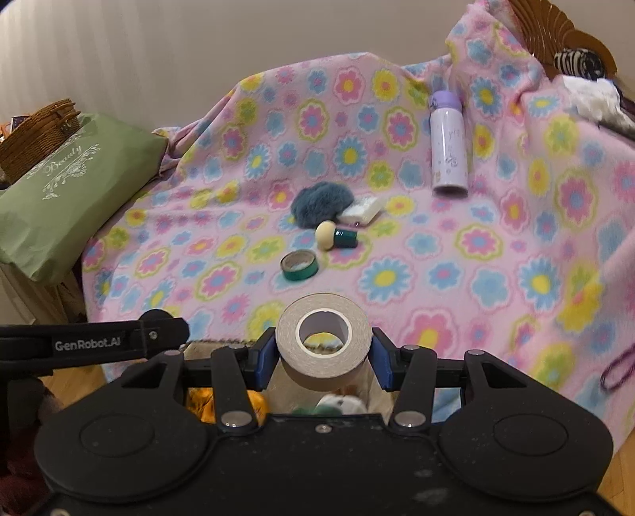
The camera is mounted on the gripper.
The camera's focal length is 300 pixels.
I want the one farther from the camera, the spot at [487, 263] or the beige tape roll.
The spot at [487, 263].
how far is it the spot at [264, 316] to the spot at [323, 387]
Give it in cm.
About 21.6 cm.
How far back from the lens is the spot at [307, 90], in cm?
About 49.6 cm.
